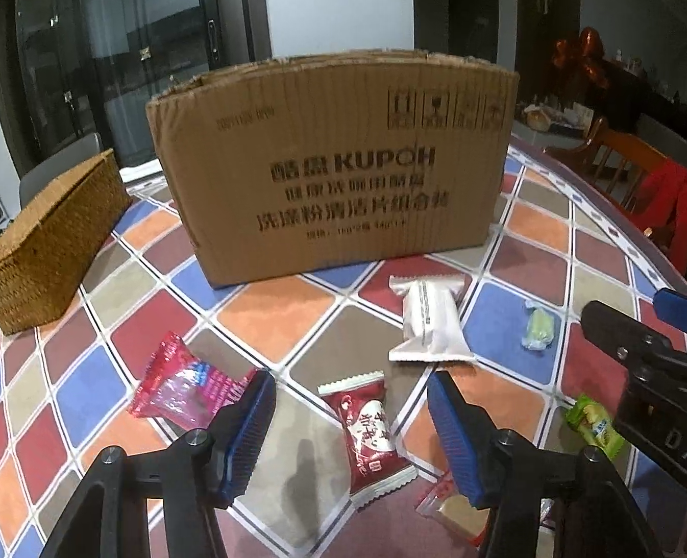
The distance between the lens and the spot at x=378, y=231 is 224 mm.
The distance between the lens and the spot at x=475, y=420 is 82 mm.
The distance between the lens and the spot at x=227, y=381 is 149 mm.
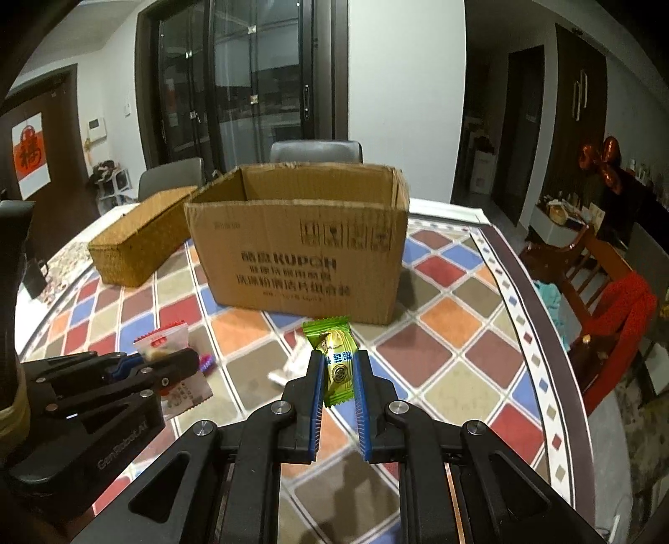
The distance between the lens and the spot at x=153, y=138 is 1355 mm.
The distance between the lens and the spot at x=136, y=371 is 102 mm.
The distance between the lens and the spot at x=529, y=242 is 1950 mm.
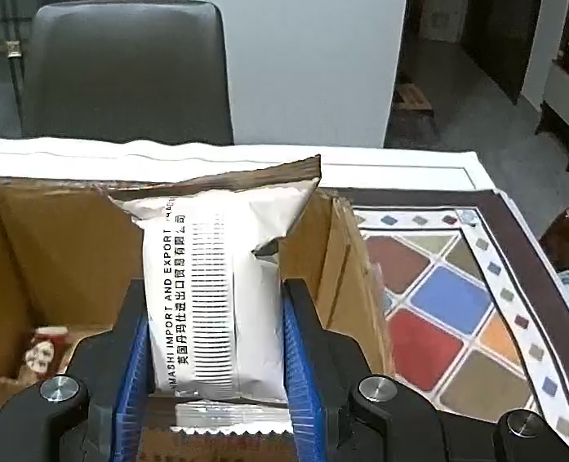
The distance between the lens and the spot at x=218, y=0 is 1204 mm.
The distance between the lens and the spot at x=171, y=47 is 819 mm.
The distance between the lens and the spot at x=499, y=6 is 2727 mm.
